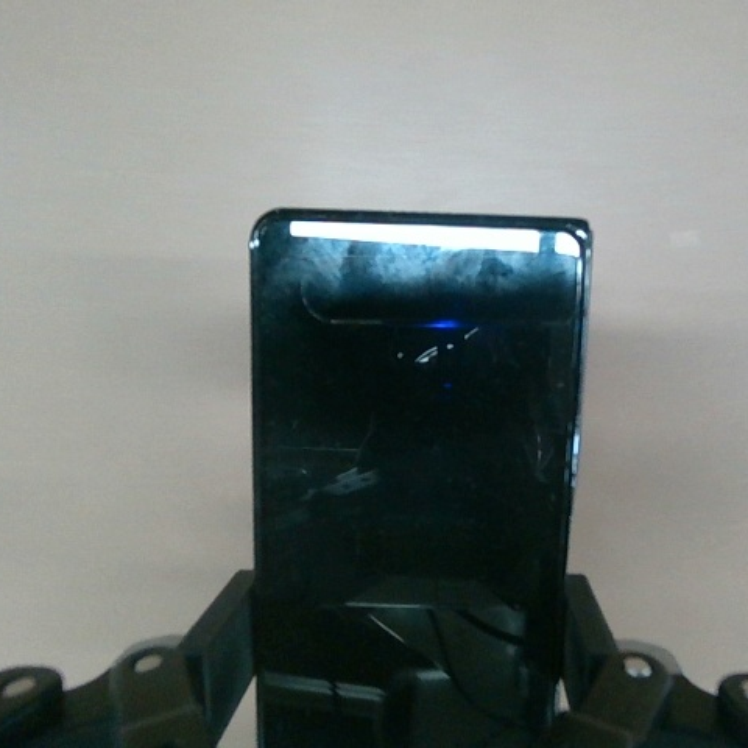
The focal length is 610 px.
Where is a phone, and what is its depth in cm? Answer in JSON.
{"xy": [418, 338], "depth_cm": 12.3}
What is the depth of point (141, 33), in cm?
20.9
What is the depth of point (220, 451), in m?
0.236
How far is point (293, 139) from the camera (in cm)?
21.5
